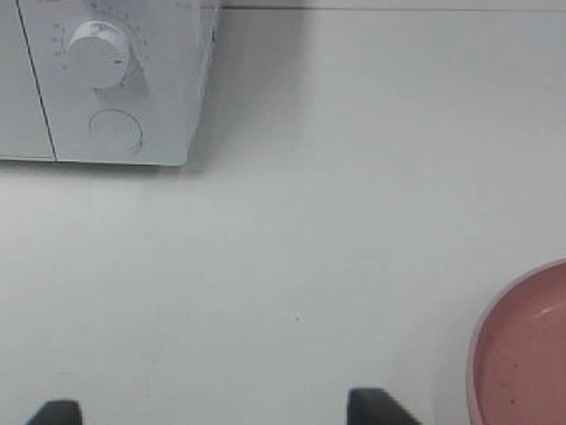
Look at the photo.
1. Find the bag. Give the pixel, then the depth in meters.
I don't see any bag in this image.
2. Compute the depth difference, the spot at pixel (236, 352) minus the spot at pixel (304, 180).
-0.109 m.
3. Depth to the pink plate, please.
0.424 m.
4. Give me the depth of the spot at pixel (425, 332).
0.457 m.
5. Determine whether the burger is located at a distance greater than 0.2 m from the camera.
I don't see the burger anywhere in the frame.
